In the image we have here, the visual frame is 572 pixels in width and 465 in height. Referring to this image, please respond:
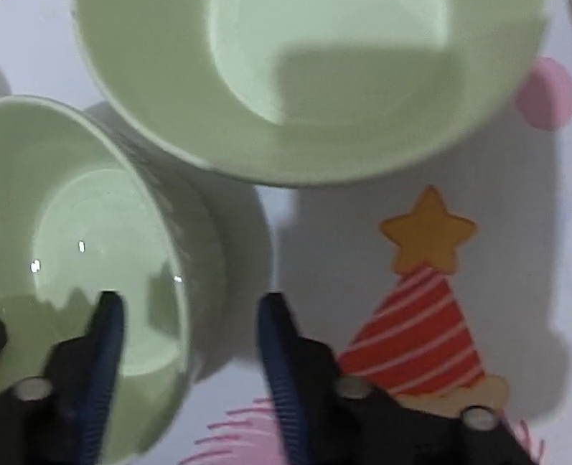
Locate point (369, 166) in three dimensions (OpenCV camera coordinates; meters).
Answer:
(0.016, -0.012, 0.081)

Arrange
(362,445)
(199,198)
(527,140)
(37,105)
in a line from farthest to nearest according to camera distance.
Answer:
1. (199,198)
2. (527,140)
3. (37,105)
4. (362,445)

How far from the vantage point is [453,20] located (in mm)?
124

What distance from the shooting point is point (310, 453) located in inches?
2.82

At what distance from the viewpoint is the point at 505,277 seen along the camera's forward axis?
132 mm

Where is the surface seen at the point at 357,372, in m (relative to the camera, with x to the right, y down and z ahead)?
(0.026, 0.048, 0.146)

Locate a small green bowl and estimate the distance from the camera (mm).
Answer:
(63, 245), 165 mm

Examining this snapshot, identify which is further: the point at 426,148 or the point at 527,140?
the point at 527,140

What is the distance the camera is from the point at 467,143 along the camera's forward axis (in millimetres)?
131

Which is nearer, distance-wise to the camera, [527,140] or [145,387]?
[527,140]

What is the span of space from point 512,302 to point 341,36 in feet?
0.343

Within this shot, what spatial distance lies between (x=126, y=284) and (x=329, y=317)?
78mm

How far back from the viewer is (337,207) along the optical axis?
143mm

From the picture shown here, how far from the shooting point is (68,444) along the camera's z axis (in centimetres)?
6.2

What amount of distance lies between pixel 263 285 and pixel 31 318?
0.099 meters

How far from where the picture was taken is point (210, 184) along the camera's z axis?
15.2 centimetres

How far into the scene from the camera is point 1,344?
0.140m

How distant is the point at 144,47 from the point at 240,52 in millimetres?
44
